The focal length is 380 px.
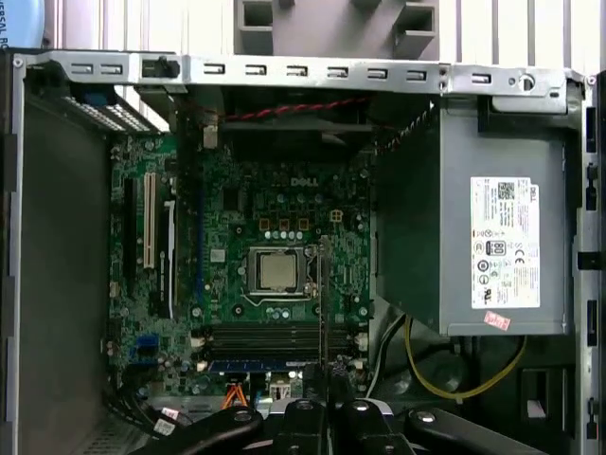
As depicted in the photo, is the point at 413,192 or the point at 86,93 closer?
the point at 86,93

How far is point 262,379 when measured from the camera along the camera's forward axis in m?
0.336

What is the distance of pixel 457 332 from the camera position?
220mm

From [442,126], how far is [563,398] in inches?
7.05

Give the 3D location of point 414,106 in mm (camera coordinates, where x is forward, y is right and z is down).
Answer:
(231, 70, -78)

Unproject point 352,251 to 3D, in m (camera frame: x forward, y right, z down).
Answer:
(0.361, 0.049, 0.018)

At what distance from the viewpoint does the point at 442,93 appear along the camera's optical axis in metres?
0.208

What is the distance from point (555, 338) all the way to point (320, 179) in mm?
224

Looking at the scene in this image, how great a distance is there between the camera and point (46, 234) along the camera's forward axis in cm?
26.3

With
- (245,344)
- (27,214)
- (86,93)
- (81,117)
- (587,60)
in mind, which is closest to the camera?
(86,93)

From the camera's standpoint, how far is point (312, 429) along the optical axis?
0.101m

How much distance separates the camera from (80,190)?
0.304 metres

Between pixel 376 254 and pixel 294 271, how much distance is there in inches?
3.28

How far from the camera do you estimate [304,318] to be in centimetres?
35.8

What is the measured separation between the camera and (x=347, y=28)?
37.2cm

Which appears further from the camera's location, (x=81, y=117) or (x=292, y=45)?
(x=292, y=45)

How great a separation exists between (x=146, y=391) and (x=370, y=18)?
421 mm

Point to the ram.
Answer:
(324,294)
